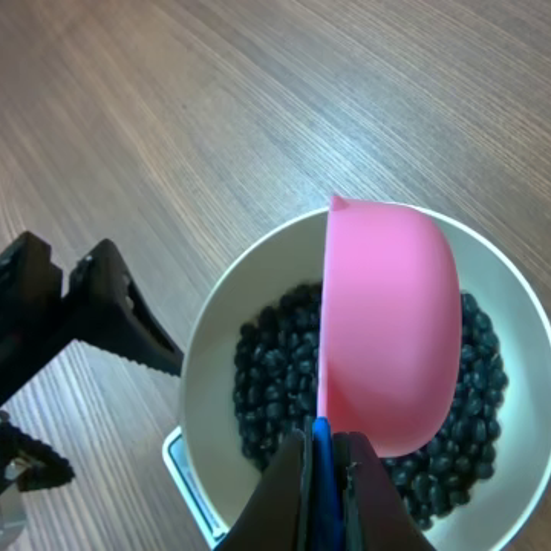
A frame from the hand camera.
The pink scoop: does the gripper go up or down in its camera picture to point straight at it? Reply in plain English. Looks like up.
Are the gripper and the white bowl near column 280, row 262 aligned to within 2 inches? yes
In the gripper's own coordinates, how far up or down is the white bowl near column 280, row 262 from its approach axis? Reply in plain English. It's 1.2 inches down.
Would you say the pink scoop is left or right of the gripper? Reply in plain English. That's right.
